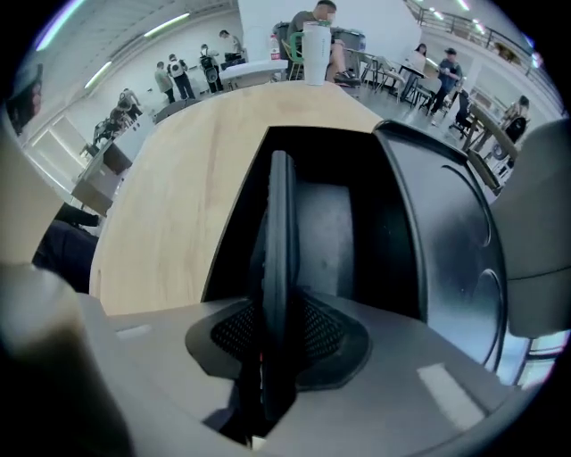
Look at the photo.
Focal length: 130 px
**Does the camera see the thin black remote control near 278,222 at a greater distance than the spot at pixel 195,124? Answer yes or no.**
No.

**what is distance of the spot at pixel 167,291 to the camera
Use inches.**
4.8

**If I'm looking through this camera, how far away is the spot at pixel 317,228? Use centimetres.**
14.2

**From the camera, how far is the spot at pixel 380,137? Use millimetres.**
100

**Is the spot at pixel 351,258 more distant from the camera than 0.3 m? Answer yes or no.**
No.

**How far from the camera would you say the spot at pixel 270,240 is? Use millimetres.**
93

